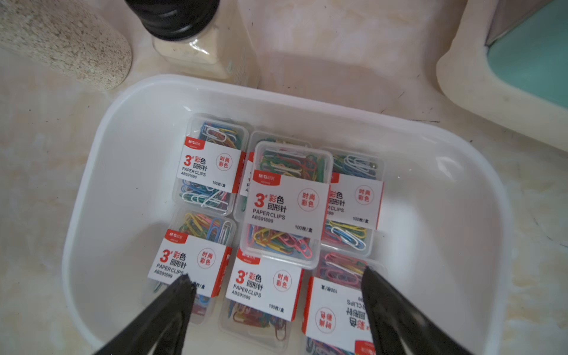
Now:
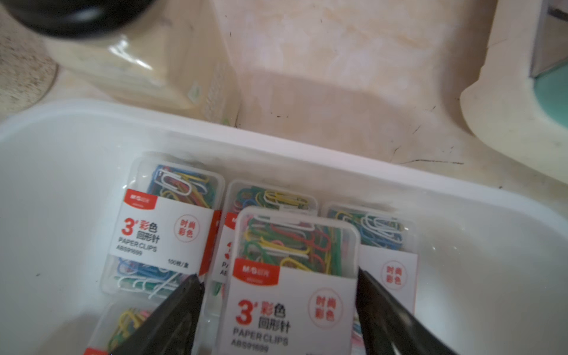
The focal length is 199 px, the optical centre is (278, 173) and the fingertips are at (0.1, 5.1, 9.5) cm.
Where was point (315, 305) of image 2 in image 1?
[301, 197]
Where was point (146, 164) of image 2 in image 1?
[196, 121]
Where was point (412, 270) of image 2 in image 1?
[378, 192]
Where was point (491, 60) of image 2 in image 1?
[460, 33]
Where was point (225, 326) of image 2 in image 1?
[248, 209]
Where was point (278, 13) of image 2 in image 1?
[290, 3]
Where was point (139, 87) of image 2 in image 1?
[201, 65]
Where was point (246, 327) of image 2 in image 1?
[260, 208]
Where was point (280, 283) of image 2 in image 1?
[281, 184]
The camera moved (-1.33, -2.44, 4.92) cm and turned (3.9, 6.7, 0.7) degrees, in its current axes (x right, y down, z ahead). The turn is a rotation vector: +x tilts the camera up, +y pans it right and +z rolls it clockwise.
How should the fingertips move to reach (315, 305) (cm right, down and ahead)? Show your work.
Same point in image 1: (301, 197)
Lens distortion: small
Without the rotation = (301, 197) rotated by (-3.9, -6.7, -0.7) degrees = (278, 211)
Shift in y = 211 - 305 = -94 px
Pixels from centre = 211 - 173 = 38 px
Depth = (focal length * move down - pixels from centre * move ahead) / shift = (199 * (-2.44) - 38 * 4.92) / (-94) = (-485.56 - 186.96) / (-94) = -672.52 / (-94) = 7.2 cm
Right of the camera ≈ 1.3 cm
Down from the camera ≈ 4.5 cm
From the fingertips = (right, down, depth) - fingertips = (1.3, 4.5, 7.2) - (0.1, 5.1, 9.5) = (1.2, -0.6, -2.3) cm
If I closed now, would that point be between the fingertips? maybe
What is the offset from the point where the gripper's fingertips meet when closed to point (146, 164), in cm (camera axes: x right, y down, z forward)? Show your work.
Same point in image 1: (196, 121)
Lens distortion: small, but non-square pixels can throw off triangulation
Estimated depth ≈ 11.5 cm
Right of the camera = (x - centre x) * depth / focal length = (146 - 278) * 11.5 / 199 = -7.6 cm
Down from the camera = (y - centre y) * depth / focal length = (164 - 173) * 11.5 / 199 = -0.5 cm
From the fingertips = (right, down, depth) - fingertips = (-7.6, -0.5, 11.5) - (0.1, 5.1, 9.5) = (-7.7, -5.6, 2.0) cm
If I closed now, would that point be between the fingertips? no
